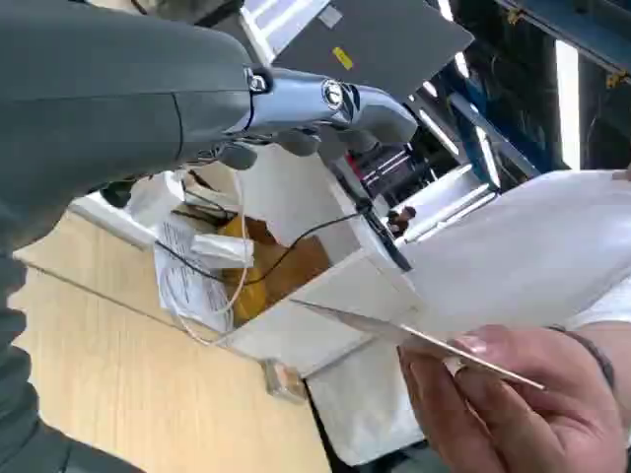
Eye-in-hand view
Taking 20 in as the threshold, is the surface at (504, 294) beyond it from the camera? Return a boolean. true
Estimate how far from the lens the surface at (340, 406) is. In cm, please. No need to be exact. 71 cm
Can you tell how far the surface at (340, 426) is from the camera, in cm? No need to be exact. 69 cm
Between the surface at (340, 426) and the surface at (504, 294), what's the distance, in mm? 337 mm
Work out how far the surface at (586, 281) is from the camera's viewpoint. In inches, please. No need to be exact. 23 in
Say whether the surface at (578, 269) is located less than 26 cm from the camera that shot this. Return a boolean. false
